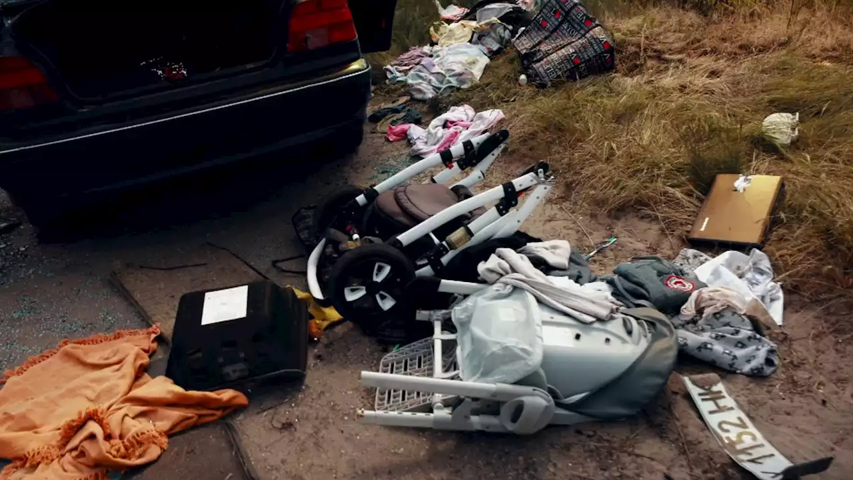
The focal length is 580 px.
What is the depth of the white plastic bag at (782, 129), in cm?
368.2
